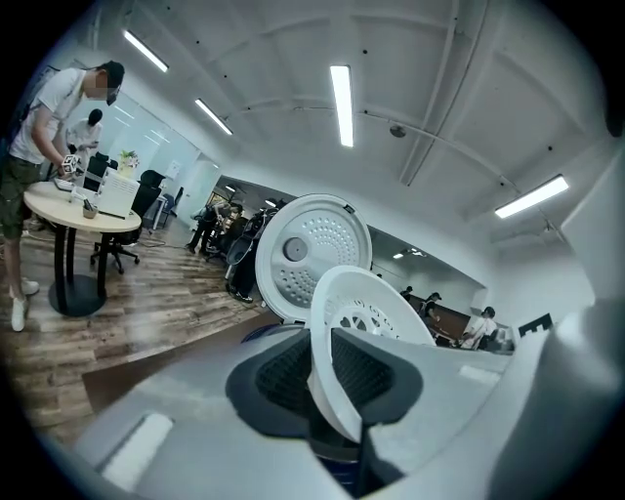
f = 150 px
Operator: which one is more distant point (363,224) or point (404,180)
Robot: Point (404,180).
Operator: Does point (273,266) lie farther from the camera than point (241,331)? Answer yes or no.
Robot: No.
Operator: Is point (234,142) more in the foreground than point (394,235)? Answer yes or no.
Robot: No.
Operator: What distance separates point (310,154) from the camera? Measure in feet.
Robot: About 10.9 ft.
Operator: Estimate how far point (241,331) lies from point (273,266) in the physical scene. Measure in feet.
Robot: About 1.2 ft.
